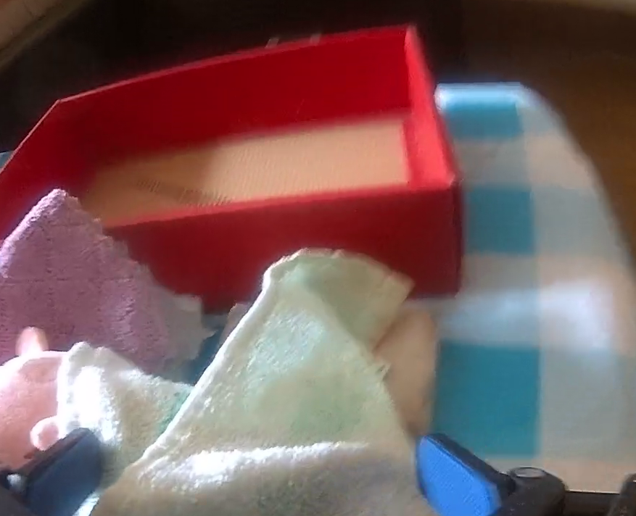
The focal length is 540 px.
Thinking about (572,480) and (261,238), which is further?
(261,238)

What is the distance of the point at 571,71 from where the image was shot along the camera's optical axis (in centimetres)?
96.5

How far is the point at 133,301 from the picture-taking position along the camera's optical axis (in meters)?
0.226

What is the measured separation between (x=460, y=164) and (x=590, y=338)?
0.148m

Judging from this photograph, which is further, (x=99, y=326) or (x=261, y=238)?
(x=261, y=238)

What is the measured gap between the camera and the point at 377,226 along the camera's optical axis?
23.6 cm

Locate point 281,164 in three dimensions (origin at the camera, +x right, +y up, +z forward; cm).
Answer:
(-2.5, 6.6, 37.5)

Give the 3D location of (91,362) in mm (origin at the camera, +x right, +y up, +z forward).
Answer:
(-76, -34, 168)

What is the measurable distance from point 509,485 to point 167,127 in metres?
0.380

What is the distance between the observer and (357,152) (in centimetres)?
36.7

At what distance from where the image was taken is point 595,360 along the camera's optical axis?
225 millimetres

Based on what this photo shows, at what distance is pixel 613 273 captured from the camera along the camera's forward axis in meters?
0.258

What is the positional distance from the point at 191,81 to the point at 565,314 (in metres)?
0.297

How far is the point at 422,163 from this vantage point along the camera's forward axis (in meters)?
0.316

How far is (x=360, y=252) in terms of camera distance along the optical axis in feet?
0.811

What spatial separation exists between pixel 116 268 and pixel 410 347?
132mm

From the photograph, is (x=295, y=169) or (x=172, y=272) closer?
(x=172, y=272)
